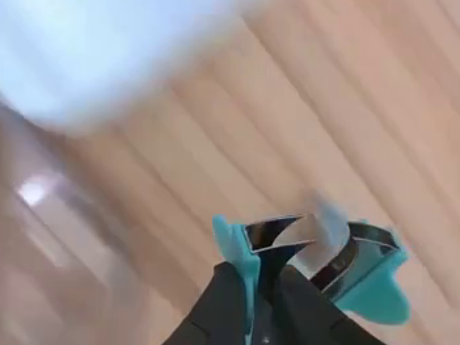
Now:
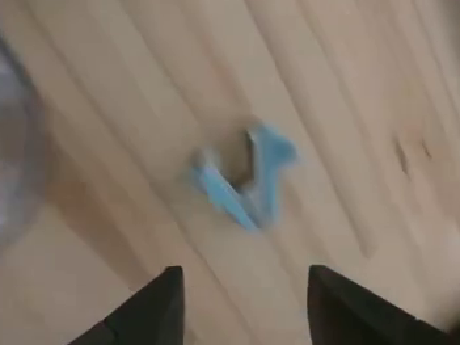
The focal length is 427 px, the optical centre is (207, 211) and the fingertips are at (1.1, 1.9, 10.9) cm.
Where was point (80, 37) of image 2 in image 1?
[161, 148]
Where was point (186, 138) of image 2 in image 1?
[259, 214]
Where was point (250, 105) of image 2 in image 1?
[315, 184]
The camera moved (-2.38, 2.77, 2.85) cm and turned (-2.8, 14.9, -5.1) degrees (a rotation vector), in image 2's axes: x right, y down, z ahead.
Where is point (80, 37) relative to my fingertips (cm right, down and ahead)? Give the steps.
In image 1: (161, 148)
Lens distortion: small
Corrected for the turn = (161, 148) rotated by (2.8, -14.9, 5.1) degrees = (49, 112)
Shift in y = 112 - 37 = 75 px
Pixels from centre = 112 - 211 = -99 px
Depth = (focal length * move down - pixels from centre * move ahead) / shift = (427 * 2.77 - (-99) * 2.85) / 75 = (1182.79 - (-282.15)) / 75 = 1464.94 / 75 = 19.5 cm
Right of the camera = (x - centre x) * depth / focal length = (80 - 207) * 19.5 / 427 = -5.8 cm
Down from the camera = (y - centre y) * depth / focal length = (37 - 211) * 19.5 / 427 = -7.9 cm
From the fingertips = (right, down, depth) - fingertips = (-5.8, -7.9, 19.5) - (1.1, 1.9, 10.9) = (-6.9, -9.8, 8.6) cm
Is that point where the fingertips would close? no
